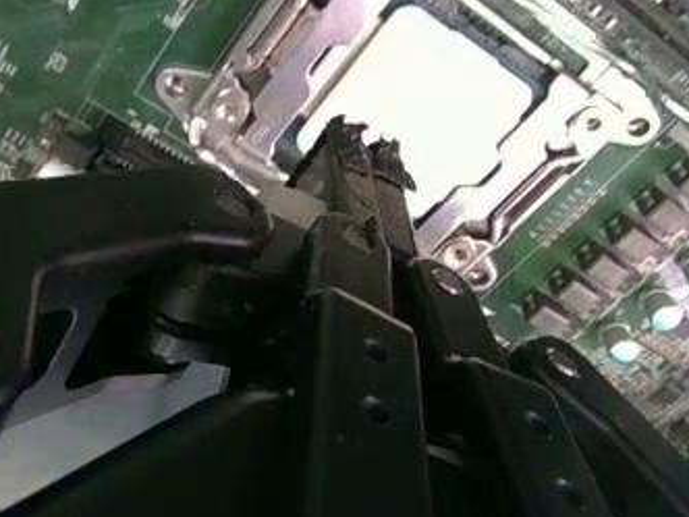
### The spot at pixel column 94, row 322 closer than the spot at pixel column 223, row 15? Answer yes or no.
Yes

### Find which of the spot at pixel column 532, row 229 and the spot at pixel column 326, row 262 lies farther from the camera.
The spot at pixel column 532, row 229

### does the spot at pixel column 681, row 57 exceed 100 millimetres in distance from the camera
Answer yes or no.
Yes

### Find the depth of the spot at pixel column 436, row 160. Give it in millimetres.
194 millimetres

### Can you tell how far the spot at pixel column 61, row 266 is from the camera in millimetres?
84 millimetres

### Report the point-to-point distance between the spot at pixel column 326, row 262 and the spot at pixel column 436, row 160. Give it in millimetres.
90 millimetres

